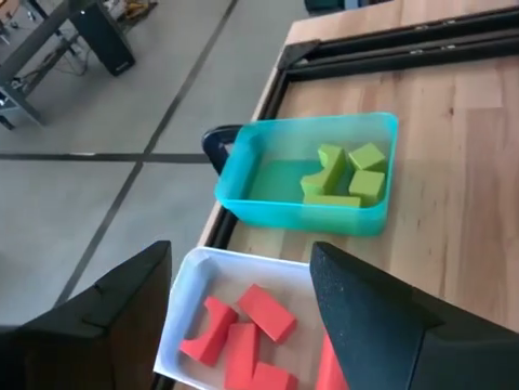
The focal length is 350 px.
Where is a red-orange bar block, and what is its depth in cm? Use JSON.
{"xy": [202, 348], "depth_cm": 34.5}
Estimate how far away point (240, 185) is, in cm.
45.0
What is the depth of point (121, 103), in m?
2.78
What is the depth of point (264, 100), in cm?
55.3
